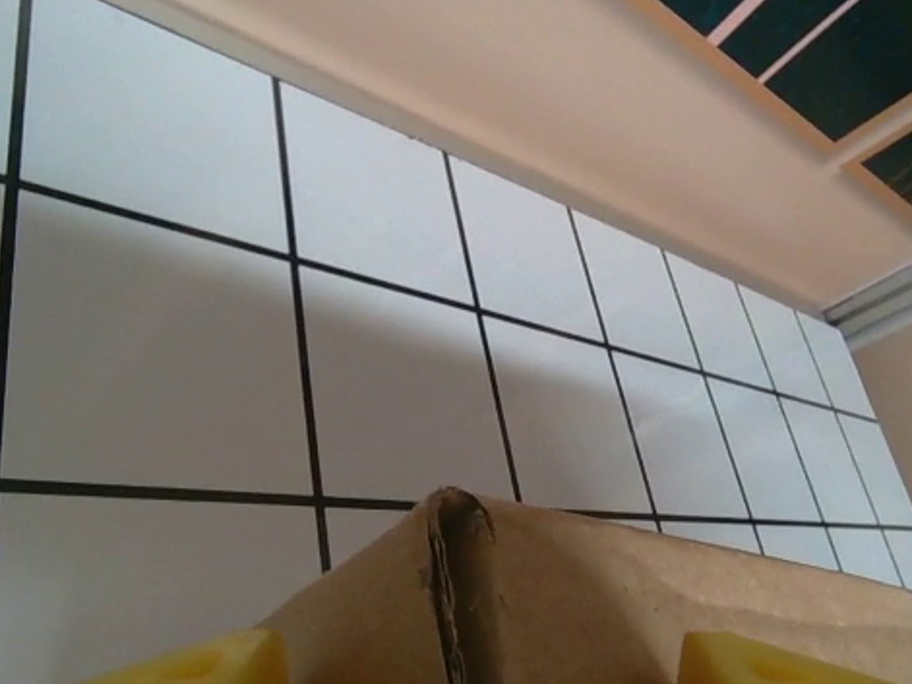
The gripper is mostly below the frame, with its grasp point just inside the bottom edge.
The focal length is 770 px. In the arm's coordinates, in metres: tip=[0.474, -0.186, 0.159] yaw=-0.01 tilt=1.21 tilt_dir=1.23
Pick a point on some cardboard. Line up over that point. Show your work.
Cardboard: at (486, 657)
Where the gripper would land: (480, 669)
Error right in the picture ≈ -0.007 m
Error up in the picture ≈ -0.002 m
Picture right, in the arm's axes = (cos(yaw), sin(yaw)) = (cos(-0.01), sin(-0.01)) = (1.000, -0.010)
Picture up, in the arm's axes = (-sin(yaw), cos(yaw)) = (0.010, 1.000)
Move = error right × picture right + error up × picture up = -0.007 × (1.000, -0.010) + (-0.002) × (0.010, 1.000) = (-0.007, -0.002) m
Goal = tip + move = (0.474, -0.186) + (-0.007, -0.002) = (0.467, -0.188) m
Length of the move = √((-0.007)² + (-0.002)²) = 0.007 m
Lined up before the move (within 0.02 m)? 0.007 < 0.02, so yes
